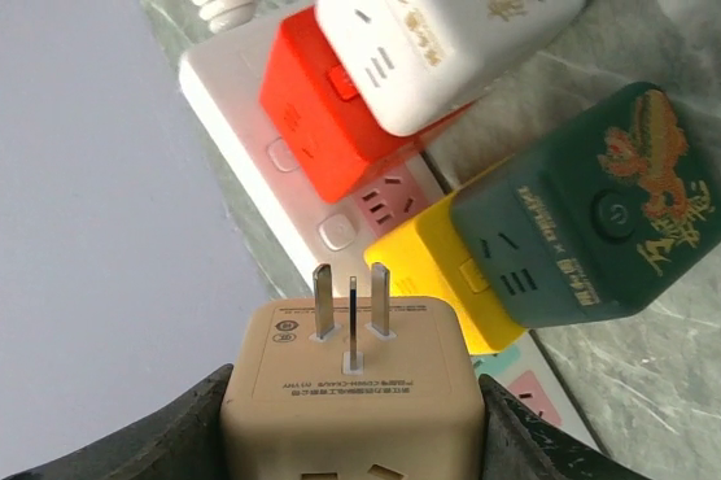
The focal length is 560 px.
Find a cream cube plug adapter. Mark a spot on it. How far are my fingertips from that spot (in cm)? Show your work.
Where the fingertips would meet: pixel (363, 380), depth ~ 14.9 cm
Cream cube plug adapter: pixel (352, 414), depth ~ 11.2 cm
Ahead = object depth - fingertip depth = 11.2 - 14.9 = -3.7 cm
Right of the fingertips ~ -0.1 cm
Down from the fingertips ~ 0.2 cm
Distance = sqrt(ahead**2 + right**2 + down**2) = sqrt((-3.7)**2 + (-0.1)**2 + 0.2**2) = 3.7 cm
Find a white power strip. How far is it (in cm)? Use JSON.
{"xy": [324, 232], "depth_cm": 25.5}
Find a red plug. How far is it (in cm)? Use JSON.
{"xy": [340, 143], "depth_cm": 20.8}
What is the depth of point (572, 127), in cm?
15.7
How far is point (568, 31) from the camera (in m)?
0.187
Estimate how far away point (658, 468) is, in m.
0.276
